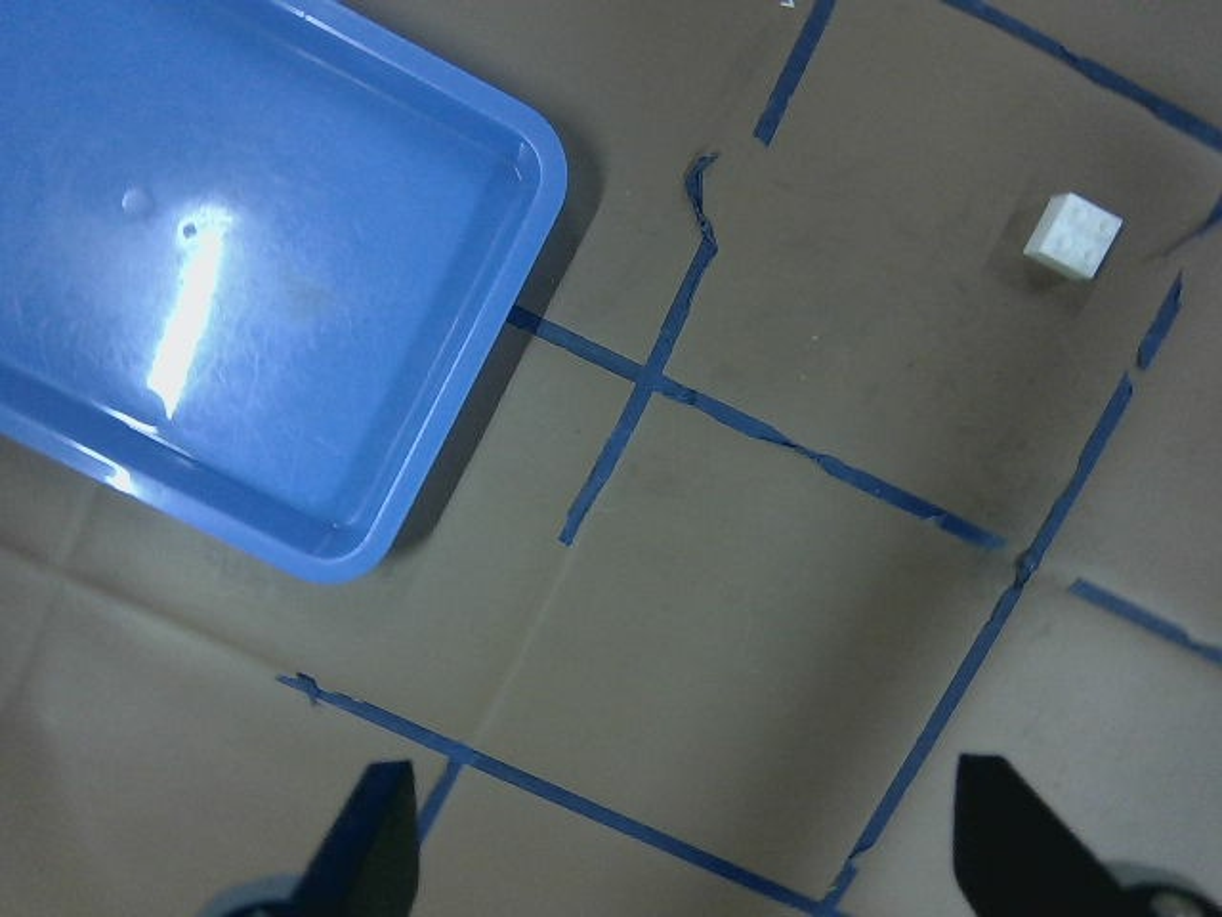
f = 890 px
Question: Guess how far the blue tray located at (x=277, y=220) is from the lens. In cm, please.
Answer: 46 cm

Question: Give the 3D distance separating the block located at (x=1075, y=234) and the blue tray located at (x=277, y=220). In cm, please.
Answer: 41 cm

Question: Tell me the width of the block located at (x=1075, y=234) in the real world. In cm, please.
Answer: 4 cm

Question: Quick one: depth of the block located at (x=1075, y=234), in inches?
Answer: 18 in

